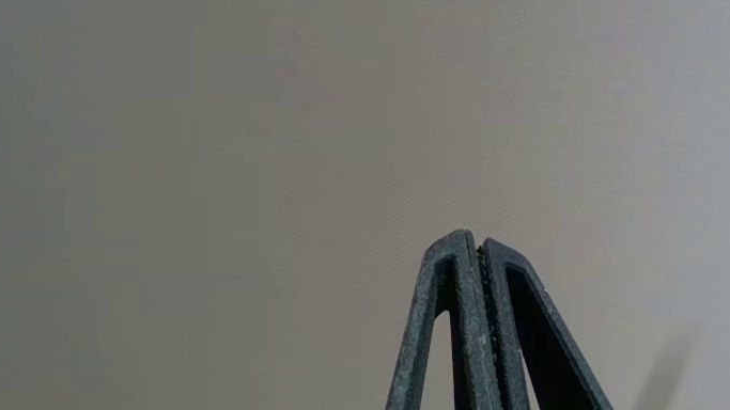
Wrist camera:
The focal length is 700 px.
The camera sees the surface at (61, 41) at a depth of four hundred fifteen millimetres.
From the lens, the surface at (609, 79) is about four hundred fourteen millimetres away.
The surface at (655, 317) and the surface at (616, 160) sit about one hundred thirty-four millimetres from each other.
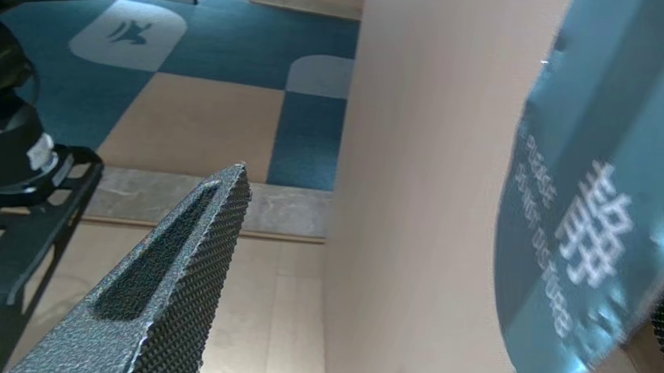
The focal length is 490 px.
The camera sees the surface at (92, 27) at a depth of two thousand four hundred eighty millimetres.
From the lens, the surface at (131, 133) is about one thousand seven hundred seventy-five millimetres away.
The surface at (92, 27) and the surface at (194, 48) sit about five hundred seven millimetres from each other.
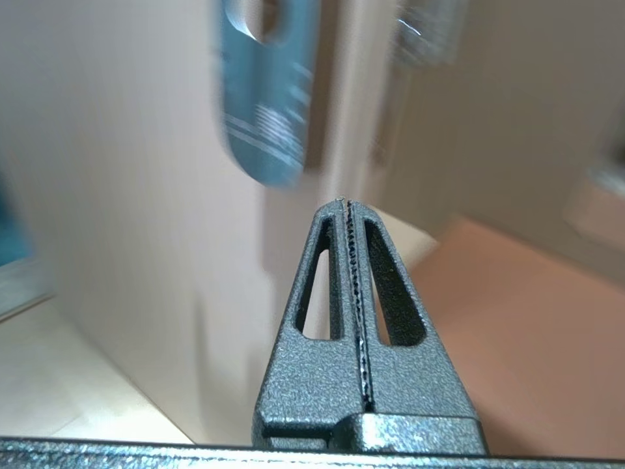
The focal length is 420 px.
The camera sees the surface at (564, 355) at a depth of six hundred thirty millimetres.
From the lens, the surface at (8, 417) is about one thousand seventeen millimetres away.
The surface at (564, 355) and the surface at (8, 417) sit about one thousand two hundred thirty-two millimetres from each other.
